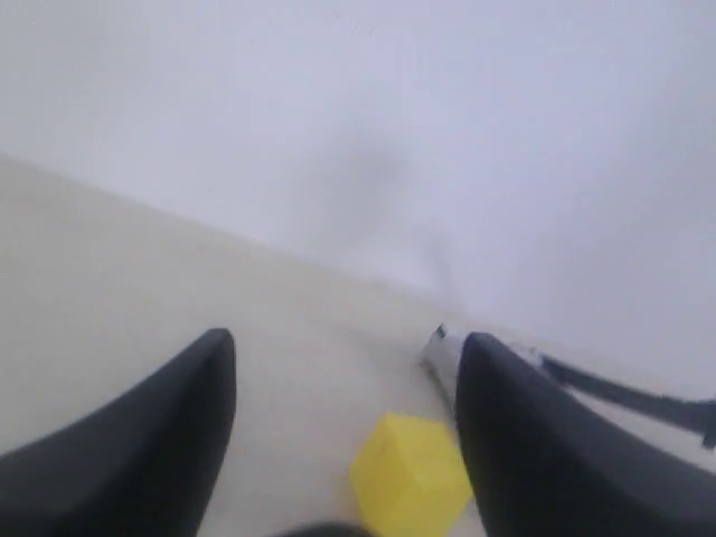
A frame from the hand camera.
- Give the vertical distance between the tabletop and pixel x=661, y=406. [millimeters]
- 111 mm
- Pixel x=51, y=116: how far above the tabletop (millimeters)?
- 71 mm
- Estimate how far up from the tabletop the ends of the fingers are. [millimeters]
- 241 mm
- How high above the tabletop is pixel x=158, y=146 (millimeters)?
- 80 mm
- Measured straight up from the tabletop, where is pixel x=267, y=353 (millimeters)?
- 0 mm
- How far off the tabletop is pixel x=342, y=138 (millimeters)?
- 175 mm
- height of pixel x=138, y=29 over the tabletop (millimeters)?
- 193 mm
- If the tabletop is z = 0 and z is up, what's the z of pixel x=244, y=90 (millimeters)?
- 180 mm
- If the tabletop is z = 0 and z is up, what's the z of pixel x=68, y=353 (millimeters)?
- 0 mm
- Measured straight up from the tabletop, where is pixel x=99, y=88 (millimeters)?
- 119 mm
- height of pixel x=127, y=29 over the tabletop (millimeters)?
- 188 mm
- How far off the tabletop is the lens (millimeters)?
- 307 mm
